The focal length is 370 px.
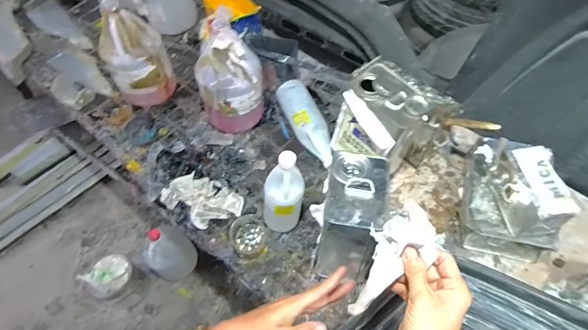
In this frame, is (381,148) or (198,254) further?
(198,254)

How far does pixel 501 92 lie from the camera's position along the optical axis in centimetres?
147.4

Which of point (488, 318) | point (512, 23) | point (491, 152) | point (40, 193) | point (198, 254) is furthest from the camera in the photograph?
point (40, 193)

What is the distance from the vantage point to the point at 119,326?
149.7 centimetres

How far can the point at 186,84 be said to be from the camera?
3.764 ft

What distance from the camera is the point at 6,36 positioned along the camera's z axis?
1288 millimetres

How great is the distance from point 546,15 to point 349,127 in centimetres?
91.5

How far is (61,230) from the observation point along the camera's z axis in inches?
67.59

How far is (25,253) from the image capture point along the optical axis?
165.4cm

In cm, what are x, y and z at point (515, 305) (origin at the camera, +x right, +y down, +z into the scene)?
(33.4, 21.2, 56.1)

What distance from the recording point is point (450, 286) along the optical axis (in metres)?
0.377

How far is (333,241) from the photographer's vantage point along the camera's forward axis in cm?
81.8

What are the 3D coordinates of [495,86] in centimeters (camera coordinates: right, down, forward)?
(79.4, -31.0, 146.9)

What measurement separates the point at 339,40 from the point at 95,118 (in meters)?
1.246

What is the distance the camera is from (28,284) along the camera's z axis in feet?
5.274

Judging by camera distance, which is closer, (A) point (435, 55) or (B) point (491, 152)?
(B) point (491, 152)

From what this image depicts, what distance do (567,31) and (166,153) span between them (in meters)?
1.333

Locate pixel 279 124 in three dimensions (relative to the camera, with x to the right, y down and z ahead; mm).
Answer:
(-40, -113, 1044)

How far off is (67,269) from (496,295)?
1.706 meters

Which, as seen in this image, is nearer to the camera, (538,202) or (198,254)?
(538,202)

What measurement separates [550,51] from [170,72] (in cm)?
127.9

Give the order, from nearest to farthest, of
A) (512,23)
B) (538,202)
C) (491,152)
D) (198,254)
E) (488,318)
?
(488,318)
(538,202)
(491,152)
(512,23)
(198,254)

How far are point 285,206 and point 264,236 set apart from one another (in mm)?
144
